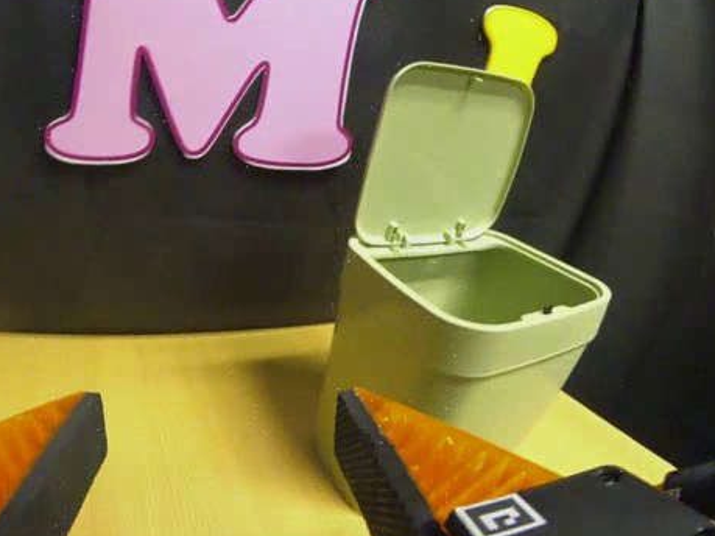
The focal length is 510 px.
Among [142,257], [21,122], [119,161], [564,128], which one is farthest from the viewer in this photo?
[564,128]

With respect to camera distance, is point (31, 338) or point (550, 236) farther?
point (550, 236)

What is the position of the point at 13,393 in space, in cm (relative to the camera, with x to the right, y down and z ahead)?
(-39.9, 19.8, 49.1)

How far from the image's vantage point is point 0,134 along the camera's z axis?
389mm

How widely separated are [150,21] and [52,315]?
1.454 feet

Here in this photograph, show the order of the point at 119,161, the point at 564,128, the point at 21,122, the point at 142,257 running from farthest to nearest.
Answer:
the point at 564,128 > the point at 142,257 > the point at 119,161 > the point at 21,122

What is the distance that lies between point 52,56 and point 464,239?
1.608ft

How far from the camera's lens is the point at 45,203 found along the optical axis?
0.466m

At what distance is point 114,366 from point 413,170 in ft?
1.553

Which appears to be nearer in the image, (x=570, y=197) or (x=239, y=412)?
(x=239, y=412)

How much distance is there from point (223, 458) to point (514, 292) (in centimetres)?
37.6

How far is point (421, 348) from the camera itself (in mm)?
367

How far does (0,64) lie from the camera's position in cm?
34.6

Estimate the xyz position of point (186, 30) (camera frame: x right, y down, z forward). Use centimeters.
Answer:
(-16.1, -26.7, 41.9)

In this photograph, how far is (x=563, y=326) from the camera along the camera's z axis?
37.4 cm

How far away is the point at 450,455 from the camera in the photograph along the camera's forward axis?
0.410ft

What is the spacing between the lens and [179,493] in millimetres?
444

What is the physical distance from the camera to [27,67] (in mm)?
363

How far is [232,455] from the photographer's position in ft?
1.692

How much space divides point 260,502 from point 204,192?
407mm

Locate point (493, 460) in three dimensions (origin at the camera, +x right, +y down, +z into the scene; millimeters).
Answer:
(39, 58, 121)

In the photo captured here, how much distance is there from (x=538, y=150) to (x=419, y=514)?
2.722 ft

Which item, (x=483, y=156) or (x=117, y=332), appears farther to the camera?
(x=117, y=332)
